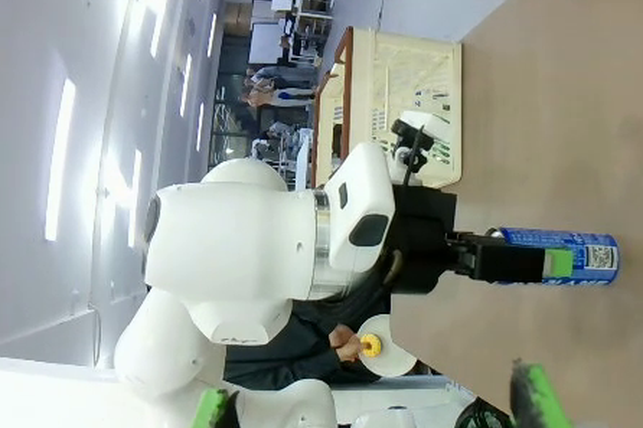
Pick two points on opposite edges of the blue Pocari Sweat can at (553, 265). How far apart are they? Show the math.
True size ≈ 5.0 cm
Edges: (553, 285), (555, 231)
Apparent size = sqrt((555 - 553)^2 + (285 - 231)^2) = 54 px
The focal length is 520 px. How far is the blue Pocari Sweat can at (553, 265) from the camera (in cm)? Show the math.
Distance from the camera = focal length * true size / apparent size = 520 * 5.0 / 54 = 48.1 cm
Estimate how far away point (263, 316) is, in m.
0.394
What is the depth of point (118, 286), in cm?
377.6
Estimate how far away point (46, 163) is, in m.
2.648
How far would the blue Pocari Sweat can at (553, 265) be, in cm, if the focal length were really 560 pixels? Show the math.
Distance from the camera = focal length * true size / apparent size = 560 * 5.0 / 54 = 51.9 cm
